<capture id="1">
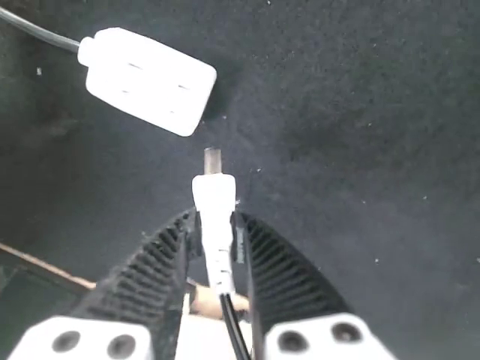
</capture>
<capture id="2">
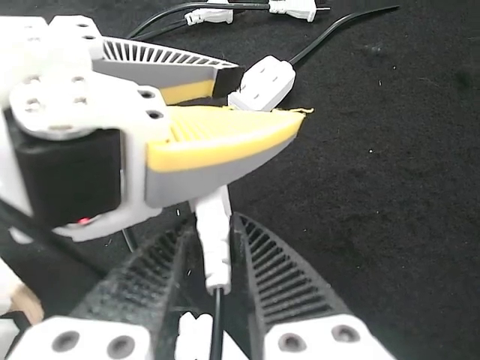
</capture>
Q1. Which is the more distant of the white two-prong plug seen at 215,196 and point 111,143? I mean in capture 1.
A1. Point 111,143.

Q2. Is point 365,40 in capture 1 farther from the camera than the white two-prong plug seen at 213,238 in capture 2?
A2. Yes.

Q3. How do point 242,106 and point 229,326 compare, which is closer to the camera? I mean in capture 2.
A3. Point 229,326.

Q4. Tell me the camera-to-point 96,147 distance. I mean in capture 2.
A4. 7.7 cm.

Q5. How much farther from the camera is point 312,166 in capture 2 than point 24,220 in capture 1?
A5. 3.2 cm.

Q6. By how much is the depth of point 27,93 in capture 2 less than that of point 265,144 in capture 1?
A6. 9.5 cm.

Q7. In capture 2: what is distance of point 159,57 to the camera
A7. 12.8 cm.

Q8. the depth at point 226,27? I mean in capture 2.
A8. 28.3 cm.

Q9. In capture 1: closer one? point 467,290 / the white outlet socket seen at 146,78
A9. The white outlet socket seen at 146,78.

